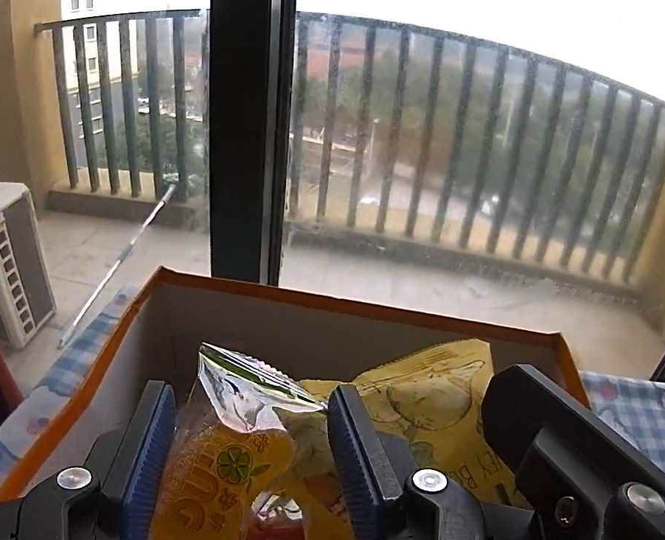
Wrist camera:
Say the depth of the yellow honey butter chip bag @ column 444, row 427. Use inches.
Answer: 7.1
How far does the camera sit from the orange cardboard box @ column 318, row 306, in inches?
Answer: 11.8
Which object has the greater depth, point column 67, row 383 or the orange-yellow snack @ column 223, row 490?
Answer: point column 67, row 383
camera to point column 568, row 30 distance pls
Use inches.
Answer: 17.7
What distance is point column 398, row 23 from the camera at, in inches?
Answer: 18.9
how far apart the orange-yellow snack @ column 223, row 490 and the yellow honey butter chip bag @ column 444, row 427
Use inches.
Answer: 4.4
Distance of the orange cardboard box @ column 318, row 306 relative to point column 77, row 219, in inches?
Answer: 86.9
